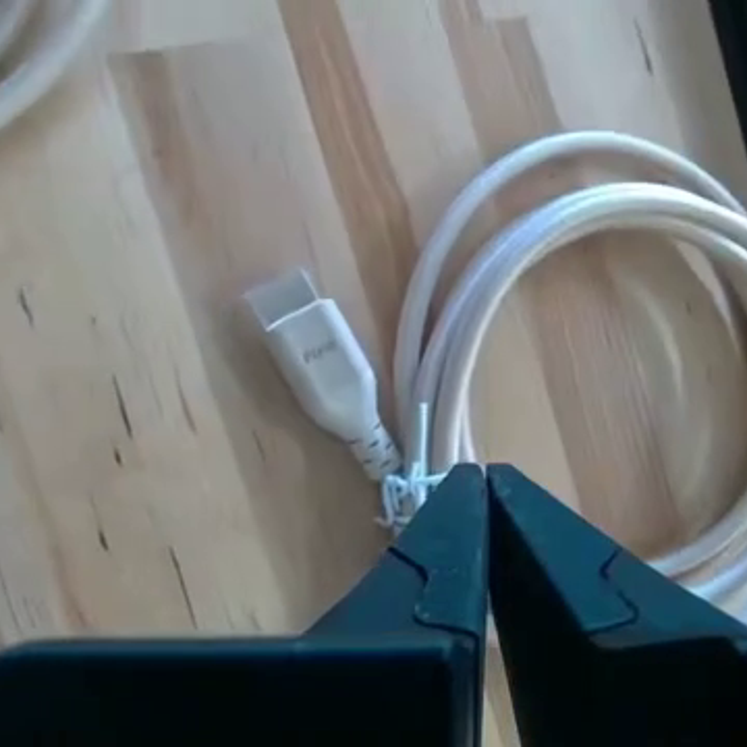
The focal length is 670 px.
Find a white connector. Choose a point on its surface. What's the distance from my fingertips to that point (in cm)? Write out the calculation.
Where the fingertips would meet: at (492, 490), depth ≈ 10.9 cm
White connector: at (324, 366), depth ≈ 16.6 cm
Forward = object depth − fingertip depth = 16.6 − 10.9 = 5.7 cm
Right of the fingertips ≈ -3.6 cm
Down from the fingertips ≈ -2.1 cm
Total distance = √(forward² + right² + down²) = √(5.7² + (-3.6)² + (-2.1)²) = 7.1 cm
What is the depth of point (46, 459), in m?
0.15
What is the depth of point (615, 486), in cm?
20.3
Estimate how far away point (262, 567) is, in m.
0.17
